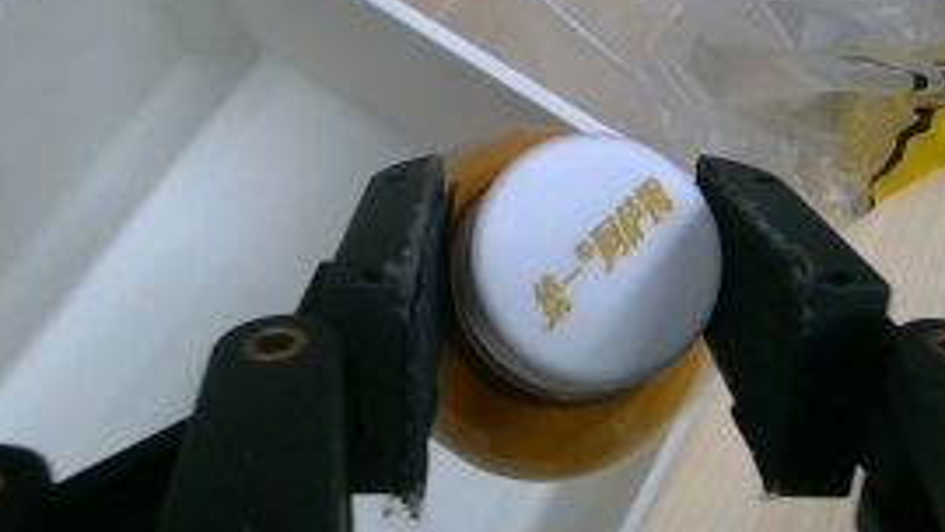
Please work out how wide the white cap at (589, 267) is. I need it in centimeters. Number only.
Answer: 3.0
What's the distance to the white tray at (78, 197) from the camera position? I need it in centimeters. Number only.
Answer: 24.2
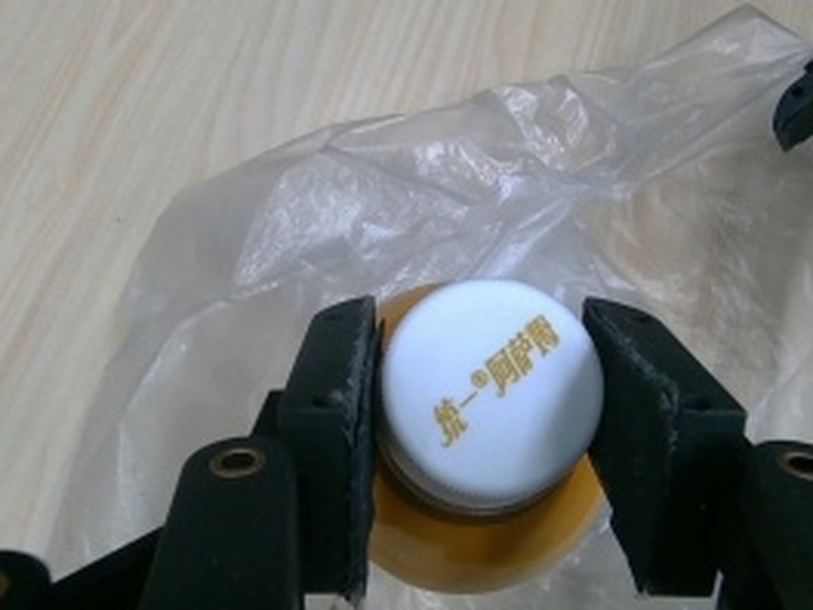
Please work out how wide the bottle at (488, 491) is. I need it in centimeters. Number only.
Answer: 2.9
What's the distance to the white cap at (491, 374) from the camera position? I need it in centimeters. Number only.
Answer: 9.0
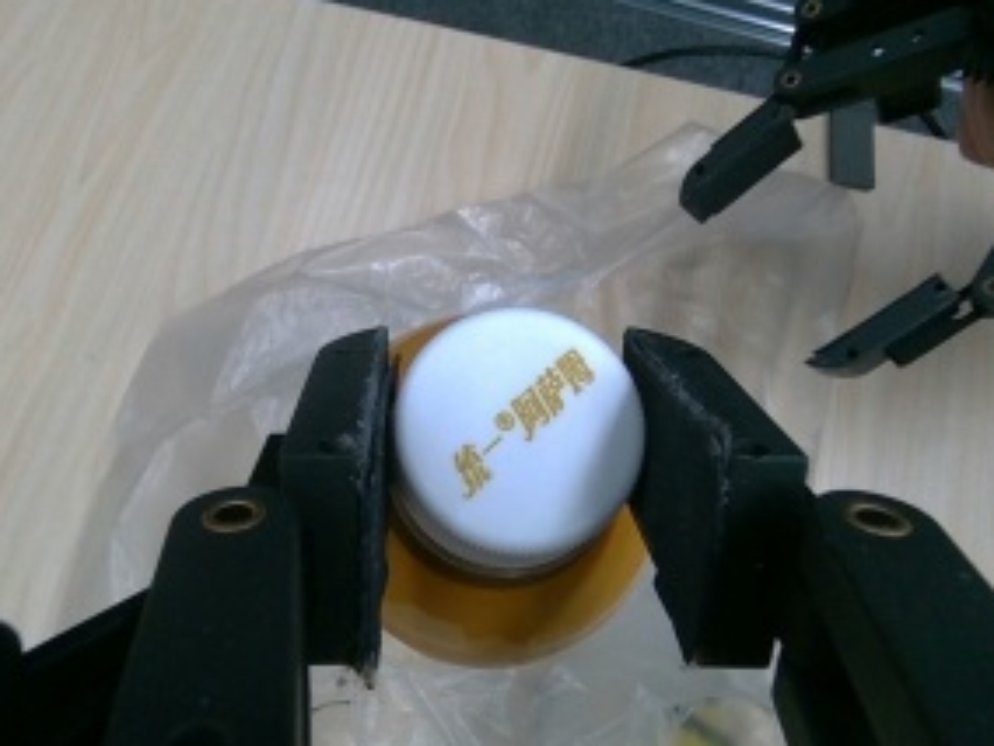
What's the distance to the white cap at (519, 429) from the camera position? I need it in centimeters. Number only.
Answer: 9.0
